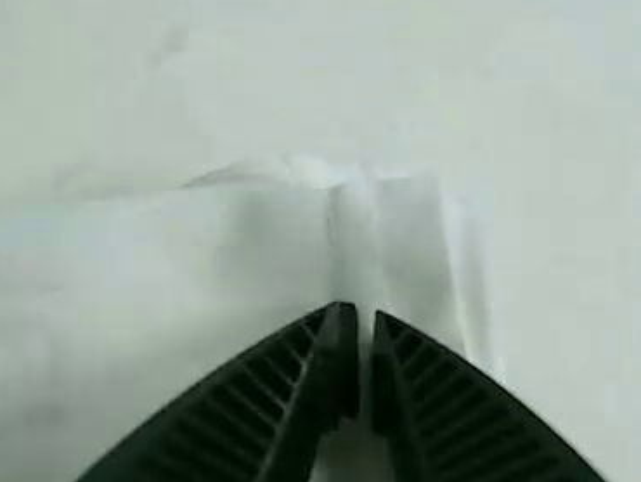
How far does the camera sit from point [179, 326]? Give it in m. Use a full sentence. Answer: From the lens, point [179, 326] is about 0.156m away.
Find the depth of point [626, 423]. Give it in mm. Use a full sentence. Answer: Relative to the camera, point [626, 423] sits at a depth of 214mm.
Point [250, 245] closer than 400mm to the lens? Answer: yes
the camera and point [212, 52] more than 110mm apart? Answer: yes
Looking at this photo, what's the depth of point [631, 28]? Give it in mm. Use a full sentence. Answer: The estimated depth of point [631, 28] from the camera is 275mm.
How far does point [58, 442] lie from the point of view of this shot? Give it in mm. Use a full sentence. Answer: In camera coordinates, point [58, 442] has a depth of 148mm.
